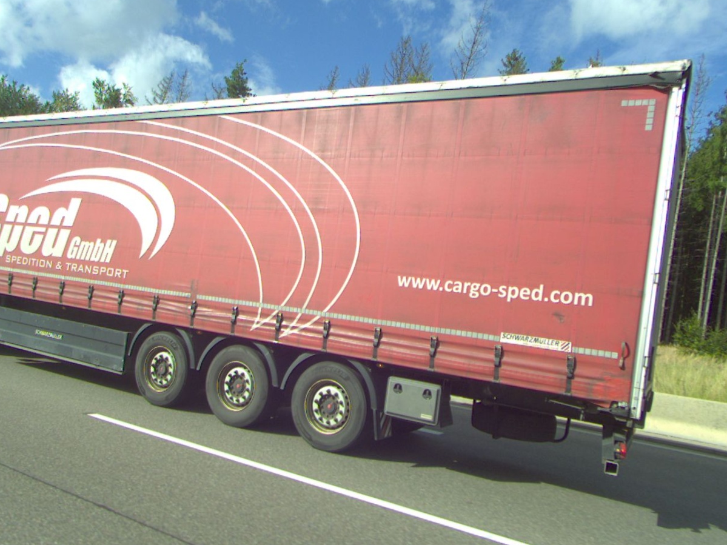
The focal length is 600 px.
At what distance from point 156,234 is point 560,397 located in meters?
5.43

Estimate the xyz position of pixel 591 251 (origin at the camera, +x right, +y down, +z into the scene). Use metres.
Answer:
(2.02, -0.17, 5.56)

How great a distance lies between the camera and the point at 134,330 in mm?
8774

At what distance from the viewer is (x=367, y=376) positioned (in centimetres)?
665

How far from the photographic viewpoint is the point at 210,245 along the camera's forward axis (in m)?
7.59

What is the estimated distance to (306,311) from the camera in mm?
6797

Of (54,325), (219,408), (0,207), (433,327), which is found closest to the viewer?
(433,327)

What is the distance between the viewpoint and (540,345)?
5.64 m

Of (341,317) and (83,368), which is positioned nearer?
(341,317)

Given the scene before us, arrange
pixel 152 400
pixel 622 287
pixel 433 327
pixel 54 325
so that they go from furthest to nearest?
1. pixel 54 325
2. pixel 152 400
3. pixel 433 327
4. pixel 622 287

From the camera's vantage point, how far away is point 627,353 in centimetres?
534

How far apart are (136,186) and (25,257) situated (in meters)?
2.56

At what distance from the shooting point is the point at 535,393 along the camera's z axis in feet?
20.0

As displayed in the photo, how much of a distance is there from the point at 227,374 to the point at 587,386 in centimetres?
410

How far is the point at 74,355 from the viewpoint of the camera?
848 cm

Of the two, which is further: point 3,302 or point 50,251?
point 3,302

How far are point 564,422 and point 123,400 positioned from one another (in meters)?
5.58

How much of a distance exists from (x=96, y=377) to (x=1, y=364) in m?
1.58

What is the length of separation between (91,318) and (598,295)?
7.47m

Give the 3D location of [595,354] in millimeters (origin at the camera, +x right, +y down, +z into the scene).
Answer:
(2032, 706, 5440)

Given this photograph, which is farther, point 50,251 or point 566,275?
point 50,251

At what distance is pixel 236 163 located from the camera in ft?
24.7

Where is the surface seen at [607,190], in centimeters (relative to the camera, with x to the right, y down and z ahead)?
(215, -69, 559)
